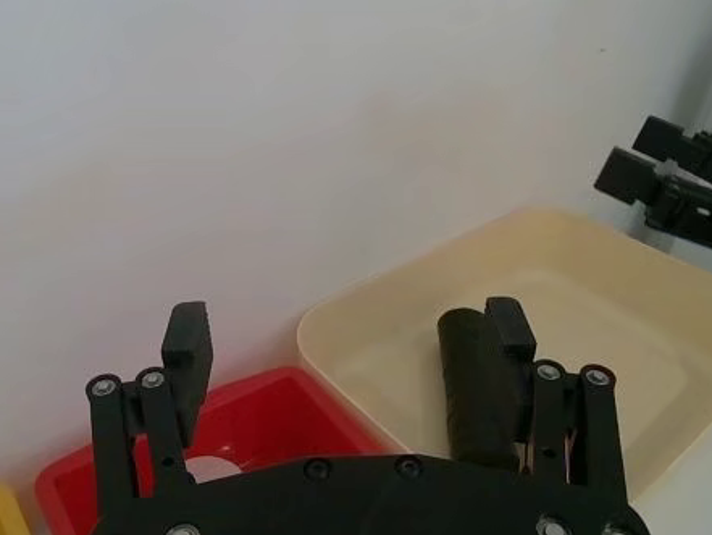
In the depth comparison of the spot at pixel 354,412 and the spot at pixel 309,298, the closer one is the spot at pixel 354,412.
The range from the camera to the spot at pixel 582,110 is 641 millimeters.
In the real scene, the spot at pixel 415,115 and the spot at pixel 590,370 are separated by 365 millimeters, point to point.
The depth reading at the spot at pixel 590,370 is 150 millimeters.
